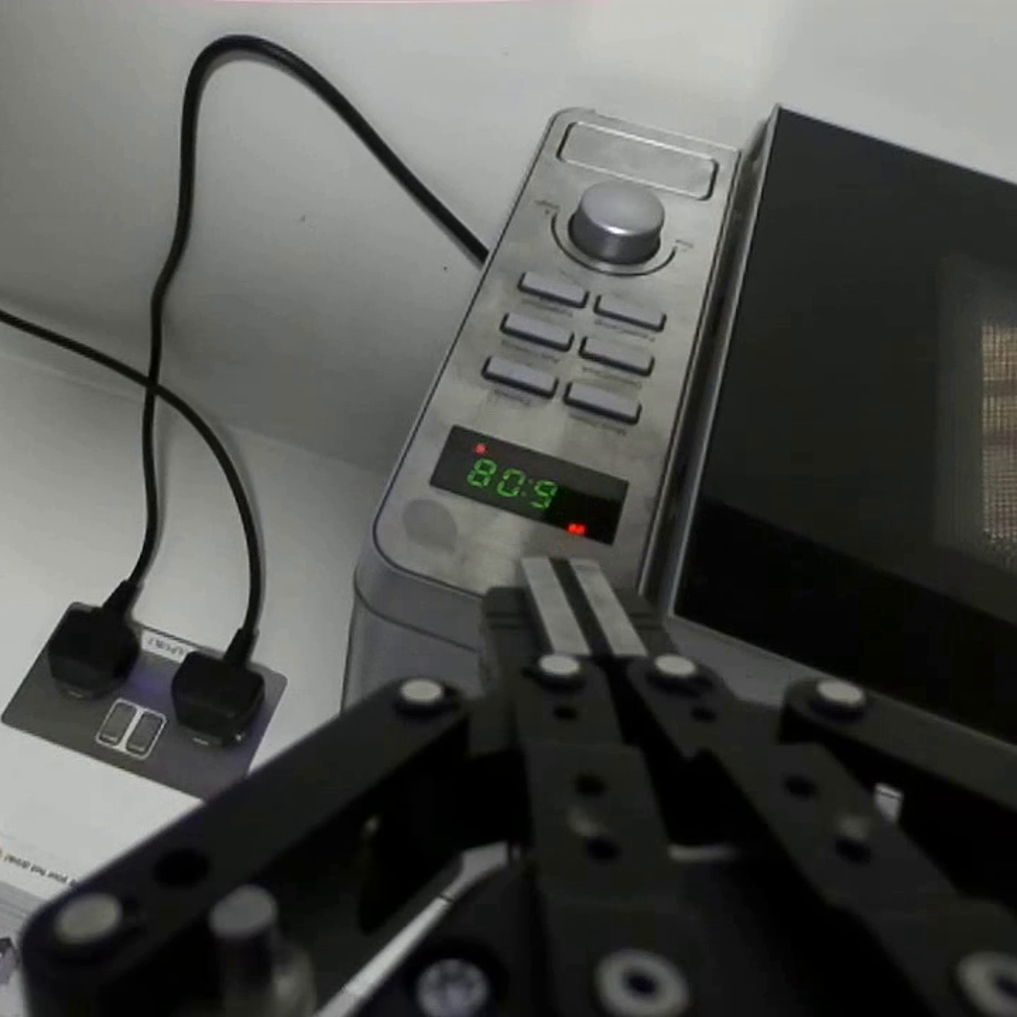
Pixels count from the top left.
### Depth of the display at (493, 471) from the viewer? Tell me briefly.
It's 29.2 cm away.

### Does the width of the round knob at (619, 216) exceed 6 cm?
No

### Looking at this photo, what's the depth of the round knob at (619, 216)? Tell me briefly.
About 34.1 cm.

